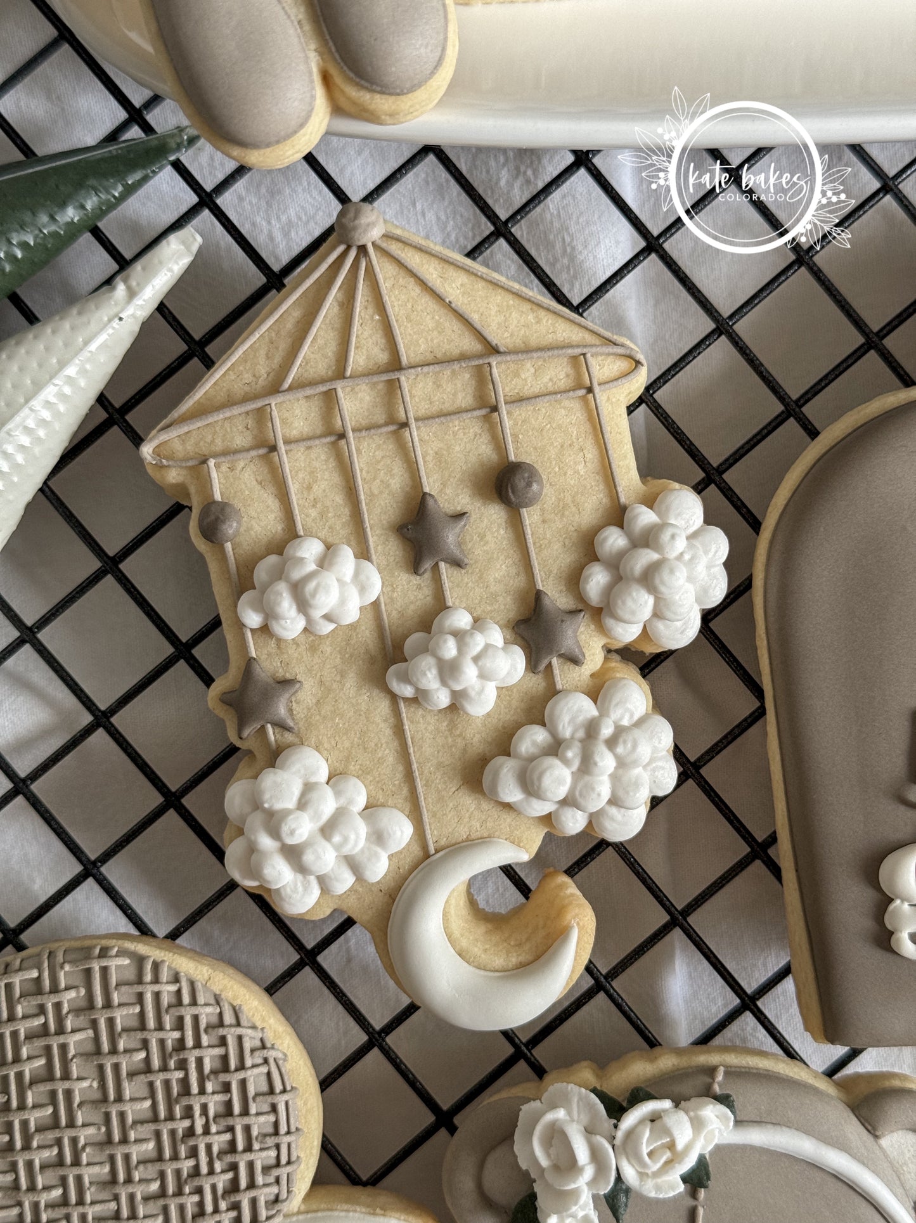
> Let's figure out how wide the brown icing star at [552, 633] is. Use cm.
I'd estimate 1 cm.
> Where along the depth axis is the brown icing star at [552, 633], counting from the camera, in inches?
The camera is 7 in from the brown icing star at [552, 633].
